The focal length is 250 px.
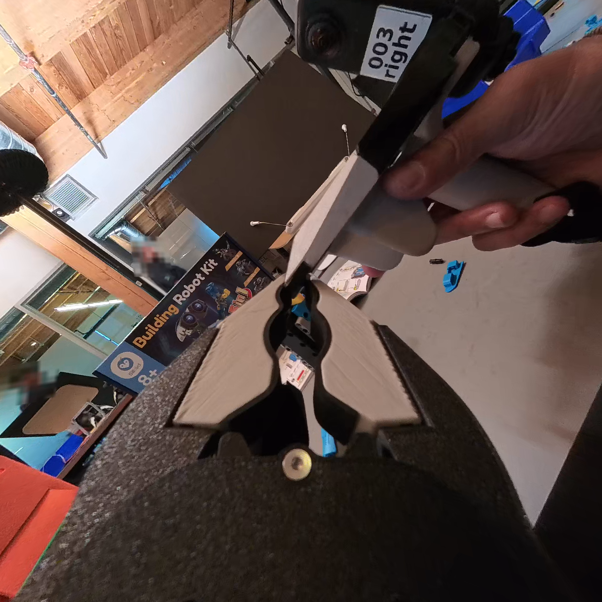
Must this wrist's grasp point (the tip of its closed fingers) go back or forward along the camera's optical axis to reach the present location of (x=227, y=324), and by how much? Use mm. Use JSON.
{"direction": "back", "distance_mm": 57}

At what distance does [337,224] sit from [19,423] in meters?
2.206

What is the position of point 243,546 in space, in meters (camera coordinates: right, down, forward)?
(-0.009, 0.040, 0.041)

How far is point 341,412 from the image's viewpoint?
0.224ft

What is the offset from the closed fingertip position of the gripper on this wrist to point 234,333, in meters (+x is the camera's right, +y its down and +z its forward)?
(-0.024, 0.026, -0.061)

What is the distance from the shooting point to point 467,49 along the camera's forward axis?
0.118m

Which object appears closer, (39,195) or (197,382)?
(197,382)

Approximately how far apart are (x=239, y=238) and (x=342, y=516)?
58.1 cm

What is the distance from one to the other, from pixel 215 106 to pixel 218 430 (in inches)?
186.75

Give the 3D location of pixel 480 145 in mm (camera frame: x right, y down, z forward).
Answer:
(82, -71, 115)

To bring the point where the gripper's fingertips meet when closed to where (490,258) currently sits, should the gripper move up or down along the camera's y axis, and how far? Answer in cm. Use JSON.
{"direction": "up", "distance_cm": 2.6}

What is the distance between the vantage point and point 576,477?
10.5 centimetres

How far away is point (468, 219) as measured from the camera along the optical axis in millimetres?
149

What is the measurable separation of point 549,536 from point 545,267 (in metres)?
0.172

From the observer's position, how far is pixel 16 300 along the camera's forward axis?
299.2 cm

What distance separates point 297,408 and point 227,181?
22.02 inches

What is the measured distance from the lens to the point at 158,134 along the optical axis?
3430mm

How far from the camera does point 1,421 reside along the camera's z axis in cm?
311.2

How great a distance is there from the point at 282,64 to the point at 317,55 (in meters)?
0.592

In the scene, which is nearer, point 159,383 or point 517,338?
point 159,383

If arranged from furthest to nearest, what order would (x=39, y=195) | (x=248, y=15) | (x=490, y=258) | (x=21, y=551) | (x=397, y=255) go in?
1. (x=248, y=15)
2. (x=39, y=195)
3. (x=21, y=551)
4. (x=490, y=258)
5. (x=397, y=255)

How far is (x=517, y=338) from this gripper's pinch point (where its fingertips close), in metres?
0.153

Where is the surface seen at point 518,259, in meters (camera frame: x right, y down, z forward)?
(0.184, -0.035, 0.213)

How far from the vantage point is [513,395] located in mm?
152

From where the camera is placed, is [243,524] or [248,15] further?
[248,15]

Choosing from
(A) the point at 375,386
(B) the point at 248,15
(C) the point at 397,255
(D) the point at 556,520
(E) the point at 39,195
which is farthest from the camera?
(B) the point at 248,15

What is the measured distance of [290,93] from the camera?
589 mm
